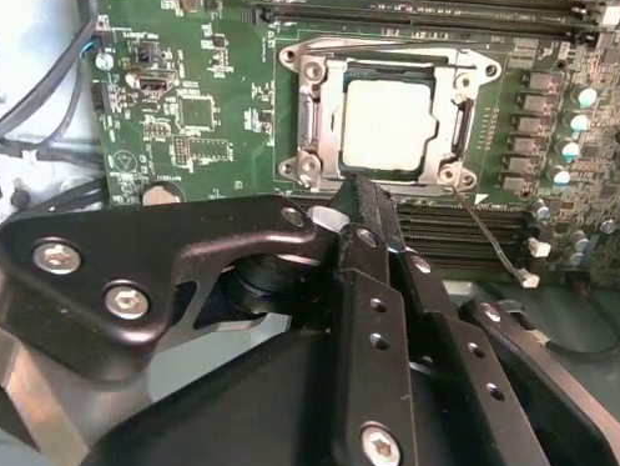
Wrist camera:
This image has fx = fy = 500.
camera to point (477, 455) distance pls
Report lengths in centimetres.
7.1 cm

camera to point (119, 8) distance pls
Report lengths in centimetres.
22.8 cm

Looking at this photo, what's the depth of point (616, 385) in centimetres?
22.6 cm

Estimate depth: point (318, 188). Report lengths in centimetres.
26.6 cm

Where along the depth axis is point (426, 367), counting from the camera in centimetres?
9.3 cm

need distance point (616, 385) to point (414, 385)
Report lengths in centimetres.
19.3 cm

What depth does the camera see point (423, 168) at in centimetres?
24.9 cm

Estimate how far from the lens point (414, 385) is. Report lengths in centimetres.
8.7 cm

